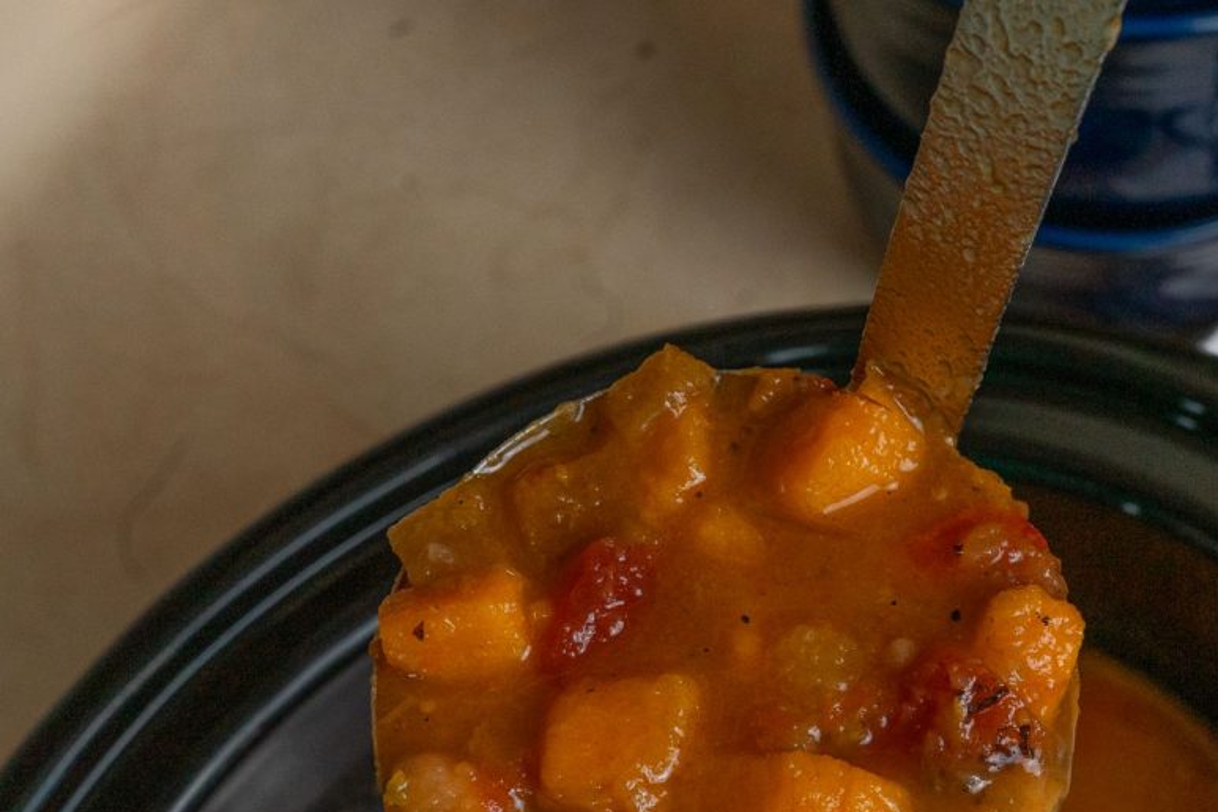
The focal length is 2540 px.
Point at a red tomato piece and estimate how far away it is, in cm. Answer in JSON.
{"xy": [966, 716], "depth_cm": 32.6}
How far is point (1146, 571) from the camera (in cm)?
40.6
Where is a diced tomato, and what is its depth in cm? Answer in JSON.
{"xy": [991, 549], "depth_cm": 34.1}
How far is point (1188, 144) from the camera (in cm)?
40.4
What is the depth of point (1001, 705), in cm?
32.8
